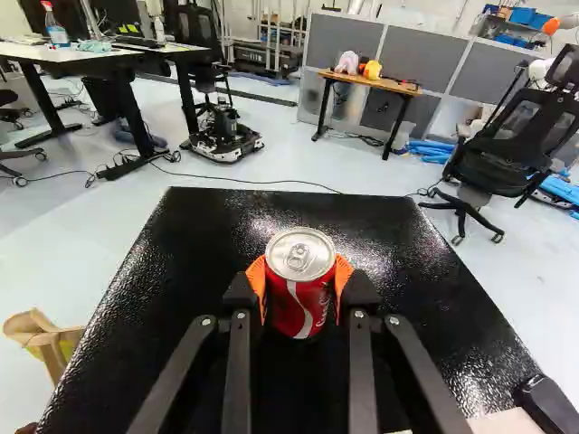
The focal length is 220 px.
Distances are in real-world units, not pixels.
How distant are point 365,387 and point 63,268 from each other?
5.225 feet

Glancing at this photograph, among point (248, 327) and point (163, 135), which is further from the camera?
point (163, 135)

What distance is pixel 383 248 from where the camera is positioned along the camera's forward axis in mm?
330

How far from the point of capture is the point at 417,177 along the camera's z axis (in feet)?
7.617

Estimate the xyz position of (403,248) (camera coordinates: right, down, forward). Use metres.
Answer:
(0.163, 0.034, 0.335)

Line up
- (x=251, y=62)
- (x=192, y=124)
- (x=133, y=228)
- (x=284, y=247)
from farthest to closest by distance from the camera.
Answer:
1. (x=251, y=62)
2. (x=192, y=124)
3. (x=133, y=228)
4. (x=284, y=247)

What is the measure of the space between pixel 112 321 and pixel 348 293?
0.231m

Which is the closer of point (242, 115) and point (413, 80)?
point (413, 80)

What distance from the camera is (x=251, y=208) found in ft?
1.190

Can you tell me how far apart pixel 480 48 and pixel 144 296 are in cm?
331.1

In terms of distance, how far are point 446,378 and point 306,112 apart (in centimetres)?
326.5

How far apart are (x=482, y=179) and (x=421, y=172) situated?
101.2 cm

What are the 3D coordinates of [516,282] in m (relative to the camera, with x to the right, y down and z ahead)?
(1.444, 0.372, 1.400)

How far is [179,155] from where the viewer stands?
199.8 centimetres

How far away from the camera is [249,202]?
1.228ft

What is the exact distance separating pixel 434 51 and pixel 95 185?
3.334 metres

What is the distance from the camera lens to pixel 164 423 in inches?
3.07

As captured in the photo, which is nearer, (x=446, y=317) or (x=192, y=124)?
(x=446, y=317)

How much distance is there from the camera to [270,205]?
374mm

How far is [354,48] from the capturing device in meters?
2.325

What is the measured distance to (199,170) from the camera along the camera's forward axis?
188.7 cm

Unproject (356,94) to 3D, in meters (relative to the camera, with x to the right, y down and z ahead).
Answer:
(0.706, -1.583, 2.582)

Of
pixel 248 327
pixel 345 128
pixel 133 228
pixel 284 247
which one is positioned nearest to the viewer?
pixel 248 327
